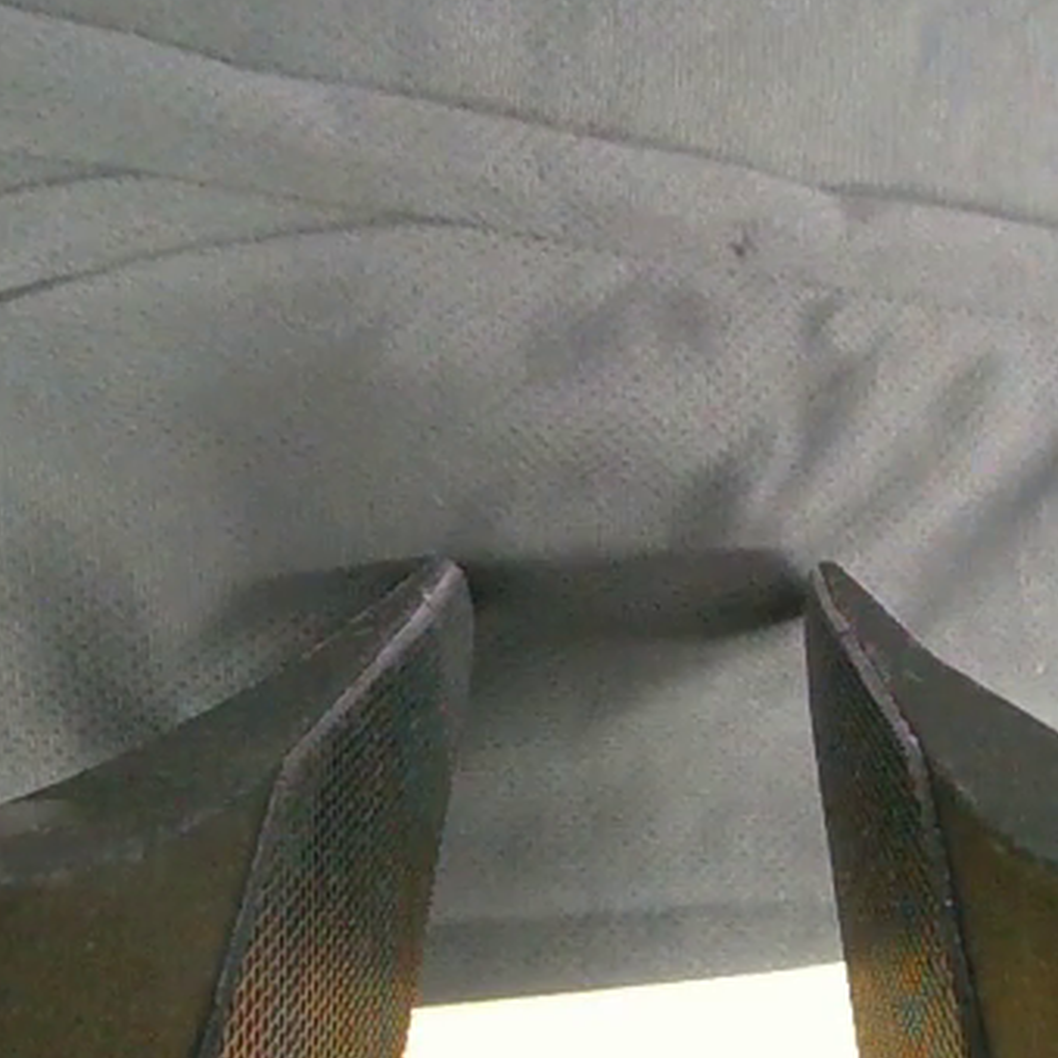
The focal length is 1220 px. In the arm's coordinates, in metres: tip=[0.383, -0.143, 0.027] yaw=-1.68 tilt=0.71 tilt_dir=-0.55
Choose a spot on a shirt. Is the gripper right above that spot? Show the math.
Shirt: at (673, 51)
Going straight down, the gripper lands at: (603, 564)
Offset right in the image: about 0.010 m
Offset up in the image: about 0.063 m
Image right, in the arm's axes = (cos(yaw), sin(yaw)) = (cos(-1.68), sin(-1.68)) = (-0.109, -0.994)
Image up, in the arm's axes = (-sin(yaw), cos(yaw)) = (0.994, -0.109)
Move = offset right * image right + offset up * image up = 0.010 * (-0.109, -0.994) + 0.063 * (0.994, -0.109) = (0.062, -0.017) m
Goal = tip + move = (0.383, -0.143) + (0.062, -0.017) = (0.445, -0.160) m
Length of the move = sqrt(0.062^2 + (-0.017)^2) = 0.064 m
Lined up (within 0.02 m)? 0.064 >= 0.02, so no
